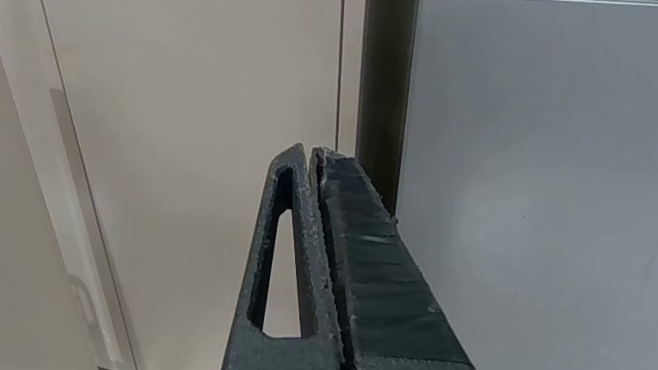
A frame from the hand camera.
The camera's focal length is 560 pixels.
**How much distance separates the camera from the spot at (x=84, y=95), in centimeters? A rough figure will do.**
approx. 62 centimeters

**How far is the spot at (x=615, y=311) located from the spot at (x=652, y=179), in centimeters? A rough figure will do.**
approx. 14 centimeters

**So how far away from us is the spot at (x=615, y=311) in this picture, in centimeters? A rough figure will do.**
approx. 53 centimeters

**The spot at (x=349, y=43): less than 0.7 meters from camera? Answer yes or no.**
yes

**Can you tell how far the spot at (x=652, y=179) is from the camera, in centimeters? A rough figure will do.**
approx. 45 centimeters

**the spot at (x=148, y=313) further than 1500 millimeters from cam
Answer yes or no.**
no

